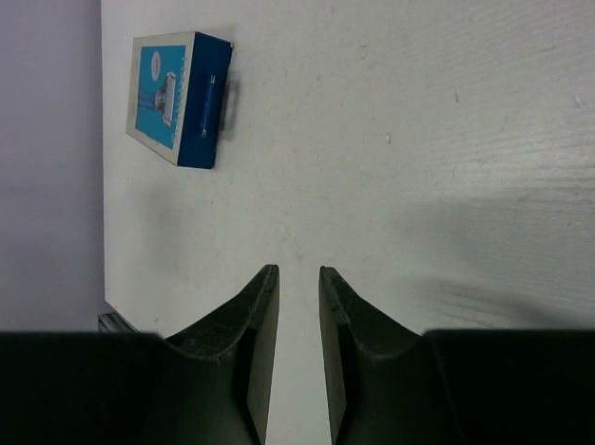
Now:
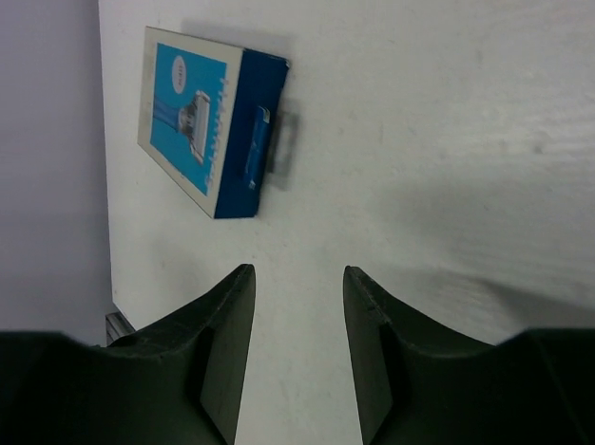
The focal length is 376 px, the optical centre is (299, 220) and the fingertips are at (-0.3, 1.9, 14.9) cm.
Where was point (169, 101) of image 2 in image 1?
[149, 89]
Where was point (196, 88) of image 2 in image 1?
[167, 71]
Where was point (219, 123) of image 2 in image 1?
[181, 91]
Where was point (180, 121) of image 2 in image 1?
[156, 102]
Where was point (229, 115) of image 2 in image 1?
[187, 82]
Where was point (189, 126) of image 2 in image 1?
[162, 102]
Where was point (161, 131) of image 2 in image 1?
[143, 115]
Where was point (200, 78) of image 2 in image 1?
[169, 63]
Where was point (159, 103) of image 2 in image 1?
[142, 94]
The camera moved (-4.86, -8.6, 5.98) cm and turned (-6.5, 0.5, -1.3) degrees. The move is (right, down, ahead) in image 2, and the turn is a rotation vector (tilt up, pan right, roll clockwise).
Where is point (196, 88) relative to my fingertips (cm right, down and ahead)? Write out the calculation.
Match in image 1: (167, 71)
Lens distortion: small
Without the rotation = (167, 71) rotated by (6.5, -0.5, 1.3) degrees = (160, 15)
Parallax in y = 15 − 88 = -73 px
Pixels from centre = 15 − 220 = -205 px
Depth = (focal length × move down − pixels from centre × move ahead) / parallax = (376 × (-8.6) − (-205) × 5.98) / (-73) = (-3233.6 − (-1225.9)) / (-73) = -2007.7 / (-73) = 27.5 cm
Right of the camera = (x − centre x) × depth / focal length = (196 − 299) × 27.5 / 376 = -7.5 cm
Down from the camera = (y − centre y) × depth / focal length = (88 − 220) × 27.5 / 376 = -9.7 cm
Offset = (right, down, depth) − fingertips = (-7.5, -9.7, 27.5) − (-0.3, 1.9, 14.9) = (-7.2, -11.6, 12.6) cm
Between the fingers? no
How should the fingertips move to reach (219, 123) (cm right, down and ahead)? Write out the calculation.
Match in image 1: (181, 91)
Lens distortion: small
Without the rotation = (181, 91) rotated by (6.5, -0.5, 1.3) degrees = (175, 38)
Parallax in y = 38 − 123 = -85 px
Pixels from centre = 38 − 220 = -182 px
Depth = (focal length × move down − pixels from centre × move ahead) / parallax = (376 × (-8.6) − (-182) × 5.98) / (-85) = (-3233.6 − (-1088.36)) / (-85) = -2145.24 / (-85) = 25.2 cm
Right of the camera = (x − centre x) × depth / focal length = (219 − 299) × 25.2 / 376 = -5.4 cm
Down from the camera = (y − centre y) × depth / focal length = (123 − 220) × 25.2 / 376 = -6.5 cm
Offset = (right, down, depth) − fingertips = (-5.4, -6.5, 25.2) − (-0.3, 1.9, 14.9) = (-5.1, -8.4, 10.3) cm
Between the fingers? no
